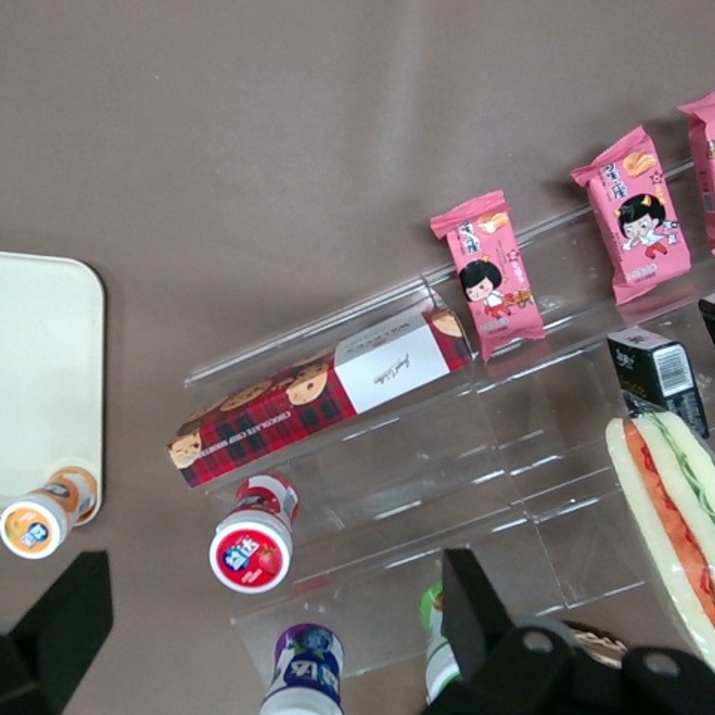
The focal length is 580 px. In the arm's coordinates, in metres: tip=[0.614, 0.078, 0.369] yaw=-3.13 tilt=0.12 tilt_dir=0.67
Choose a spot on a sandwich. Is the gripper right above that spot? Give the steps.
Sandwich: at (694, 544)
Going straight down, the gripper lands at: (341, 353)
Error right in the image: about 0.202 m
Error up in the image: about -0.085 m
Image right, in the arm's axes = (cos(yaw), sin(yaw)) = (cos(-3.13), sin(-3.13)) = (-1.000, -0.012)
Image up, in the arm's axes = (-sin(yaw), cos(yaw)) = (0.012, -1.000)
Move = error right * image right + error up * image up = 0.202 * (-1.000, -0.012) + (-0.085) * (0.012, -1.000) = (-0.203, 0.083) m
New position = tip + move = (0.614, 0.078) + (-0.203, 0.083) = (0.411, 0.161) m
Distance to move = sqrt((-0.203)^2 + 0.083^2) = 0.219 m
Lined up (within 0.02 m)? 0.219 >= 0.02, so no
